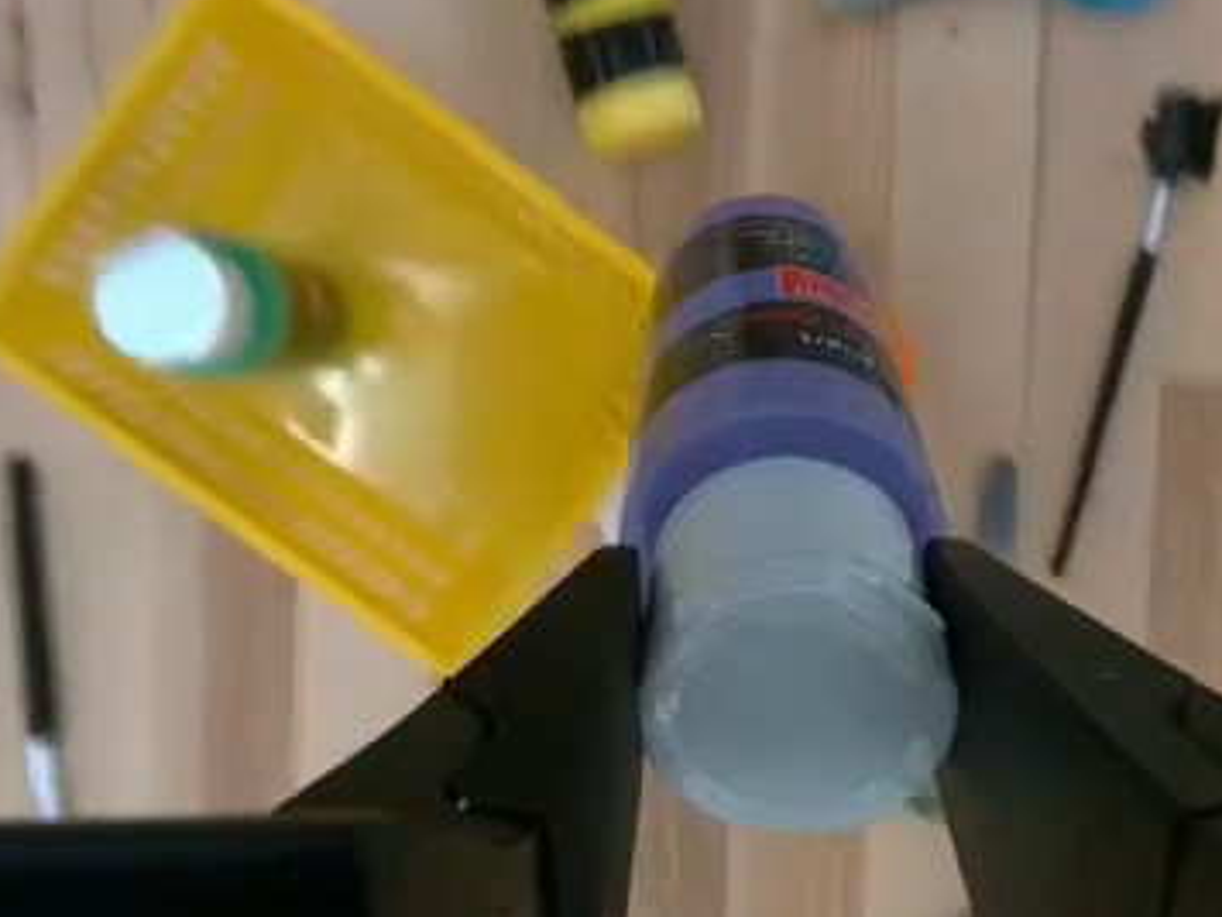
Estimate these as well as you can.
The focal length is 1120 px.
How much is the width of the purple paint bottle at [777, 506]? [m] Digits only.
0.030
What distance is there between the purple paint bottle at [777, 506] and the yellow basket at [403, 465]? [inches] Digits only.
9.8
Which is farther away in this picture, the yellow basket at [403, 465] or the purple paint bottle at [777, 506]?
yellow basket
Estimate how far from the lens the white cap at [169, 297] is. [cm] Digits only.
22.5
